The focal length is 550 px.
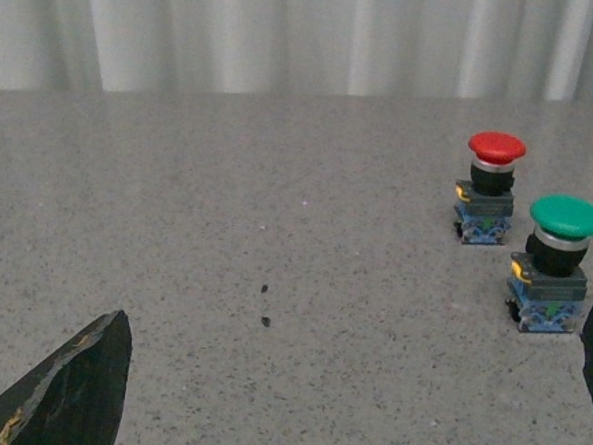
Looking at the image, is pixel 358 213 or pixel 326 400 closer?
pixel 326 400

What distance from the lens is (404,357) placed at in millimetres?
304

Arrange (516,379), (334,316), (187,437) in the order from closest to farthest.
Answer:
(187,437) → (516,379) → (334,316)

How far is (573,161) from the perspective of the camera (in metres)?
0.531

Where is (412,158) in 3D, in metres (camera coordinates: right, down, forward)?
(0.113, -0.062, 0.532)

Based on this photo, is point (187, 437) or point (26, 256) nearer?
point (187, 437)

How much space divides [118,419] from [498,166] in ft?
1.105

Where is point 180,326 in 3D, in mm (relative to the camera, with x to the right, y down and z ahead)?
(-68, 61, 324)

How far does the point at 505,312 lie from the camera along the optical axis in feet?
1.113

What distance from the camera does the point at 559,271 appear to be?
11.99 inches

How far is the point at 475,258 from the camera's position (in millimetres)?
388

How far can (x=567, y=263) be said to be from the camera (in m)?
0.300

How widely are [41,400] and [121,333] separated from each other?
0.023m

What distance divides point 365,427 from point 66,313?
0.627ft

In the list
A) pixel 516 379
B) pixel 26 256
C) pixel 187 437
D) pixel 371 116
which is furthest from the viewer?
pixel 371 116

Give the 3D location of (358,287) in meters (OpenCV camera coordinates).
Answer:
(0.041, 0.042, 0.358)

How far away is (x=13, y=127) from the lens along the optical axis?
23.42 inches

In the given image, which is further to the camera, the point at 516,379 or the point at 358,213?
the point at 358,213

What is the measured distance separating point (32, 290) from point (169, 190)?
0.151 meters

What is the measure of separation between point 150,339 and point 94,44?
19.55 inches

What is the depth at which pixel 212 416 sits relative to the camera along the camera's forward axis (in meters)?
0.269

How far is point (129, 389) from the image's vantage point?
283 millimetres

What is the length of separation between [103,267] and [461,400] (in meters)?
0.243
